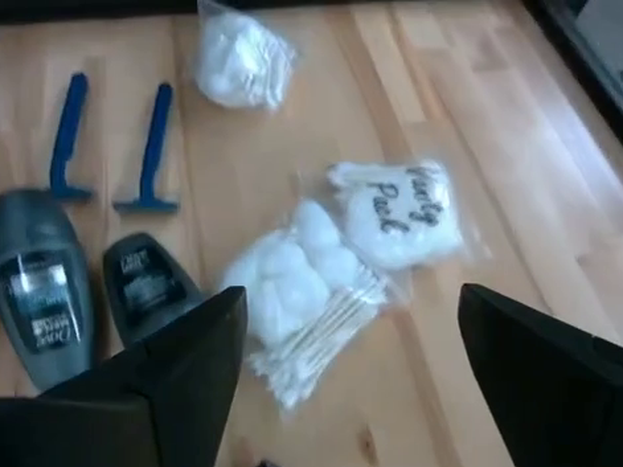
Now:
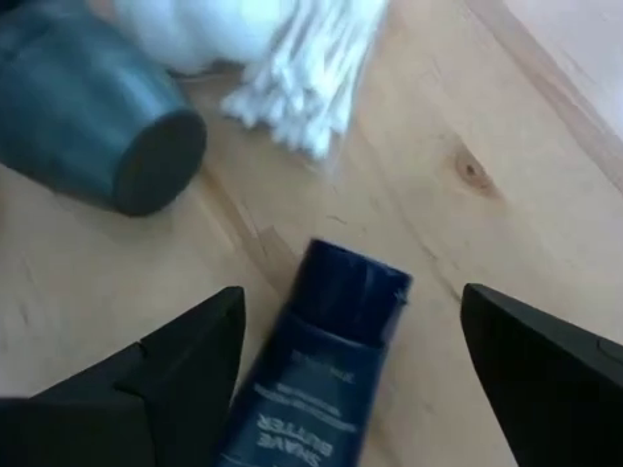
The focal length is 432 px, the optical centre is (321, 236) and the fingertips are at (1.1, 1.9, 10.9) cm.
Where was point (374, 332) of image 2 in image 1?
out of view
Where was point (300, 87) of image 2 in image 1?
[289, 371]
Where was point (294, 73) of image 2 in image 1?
[289, 361]
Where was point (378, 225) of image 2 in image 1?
[305, 460]
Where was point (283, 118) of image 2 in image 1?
[276, 381]
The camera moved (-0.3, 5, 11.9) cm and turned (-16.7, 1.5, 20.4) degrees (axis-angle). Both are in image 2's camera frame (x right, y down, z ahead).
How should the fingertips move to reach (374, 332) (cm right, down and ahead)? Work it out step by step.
Match in image 1: out of view, so can't triangulate
Depth by eye ≈ 10.1 cm
Right of the camera = (x − centre x) × depth / focal length = (374 − 321) × 10.1 / 432 = 1.2 cm
Down from the camera = (y − centre y) × depth / focal length = (332 − 236) × 10.1 / 432 = 2.2 cm
Offset = (right, down, depth) − fingertips = (1.2, 2.2, 10.1) − (1.1, 1.9, 10.9) = (0.1, 0.3, -0.8) cm
Is that point where the fingertips would close? yes
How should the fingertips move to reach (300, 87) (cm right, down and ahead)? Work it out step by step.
Match in image 1: (289, 371)
Lens distortion: small
With the camera's turn undone = (289, 371) rotated by (16.7, -1.5, -20.4) degrees = (305, 248)
Disparity in y = 248 − 87 = 161 px
Pixels from centre = 248 − 236 = 12 px
Depth = (focal length × move down − pixels from centre × move ahead) / disparity = (432 × 5 − 12 × 11.9) / 161 = (2160 − 142.8) / 161 = 2017.2 / 161 = 12.5 cm
Right of the camera = (x − centre x) × depth / focal length = (300 − 321) × 12.5 / 432 = -0.6 cm
Down from the camera = (y − centre y) × depth / focal length = (87 − 236) × 12.5 / 432 = -4.3 cm
Offset = (right, down, depth) − fingertips = (-0.6, -4.3, 12.5) − (1.1, 1.9, 10.9) = (-1.7, -6.2, 1.6) cm
Is that point where the fingertips would close? no
